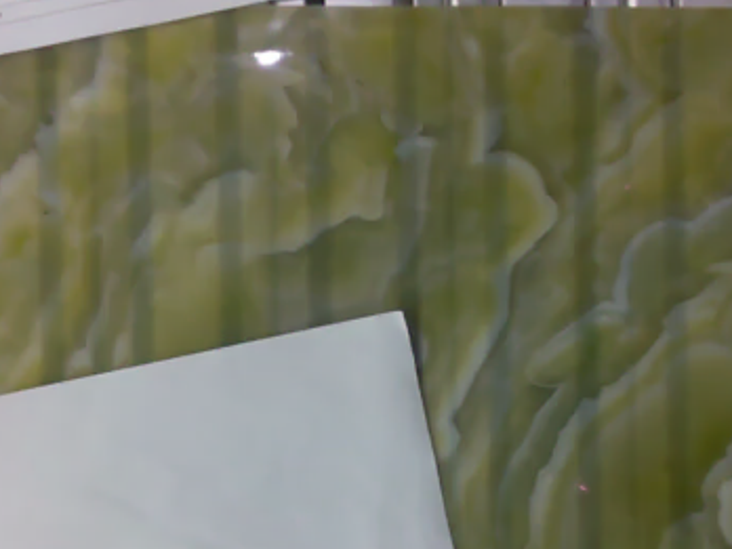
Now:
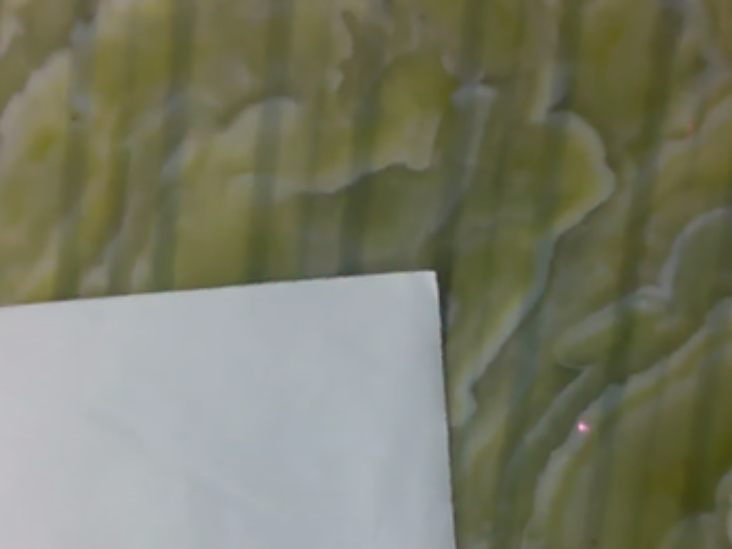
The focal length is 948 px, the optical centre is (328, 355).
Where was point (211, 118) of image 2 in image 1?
[173, 197]
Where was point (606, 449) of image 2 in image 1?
[590, 462]
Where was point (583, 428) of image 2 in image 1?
[565, 444]
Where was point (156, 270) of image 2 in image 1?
[137, 344]
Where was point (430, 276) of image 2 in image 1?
[397, 316]
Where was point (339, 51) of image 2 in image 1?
[285, 121]
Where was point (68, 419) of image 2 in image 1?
[66, 499]
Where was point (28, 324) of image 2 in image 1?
[19, 412]
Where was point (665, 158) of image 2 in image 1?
[601, 181]
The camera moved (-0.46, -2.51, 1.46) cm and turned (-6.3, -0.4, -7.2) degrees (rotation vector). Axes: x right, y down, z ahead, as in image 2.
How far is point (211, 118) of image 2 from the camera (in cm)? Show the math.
Same point in image 1: (173, 197)
Lens distortion: small
With the camera's turn undone = (173, 197) rotated by (6.3, 0.4, 7.2) degrees = (204, 69)
Shift in y = 69 − 118 = -49 px
Pixels from centre = 69 − 355 = -286 px
Depth = (focal length × move down − pixels from centre × move ahead) ÷ shift = (948 × (-2.51) − (-286) × 1.46) ÷ (-49) = (-2379.48 − (-417.56)) ÷ (-49) = -1961.92 ÷ (-49) = 40.0 cm
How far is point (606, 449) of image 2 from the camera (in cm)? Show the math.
Same point in image 1: (590, 462)
Lens distortion: small
With the camera's turn undone = (590, 462) rotated by (6.3, 0.4, 7.2) degrees = (586, 390)
Shift in y = 390 − 449 = -59 px
Pixels from centre = 390 − 355 = 35 px
Depth = (focal length × move down − pixels from centre × move ahead) ÷ shift = (948 × (-2.51) − 35 × 1.46) ÷ (-59) = (-2379.48 − 51.1) ÷ (-59) = -2430.58 ÷ (-59) = 41.2 cm
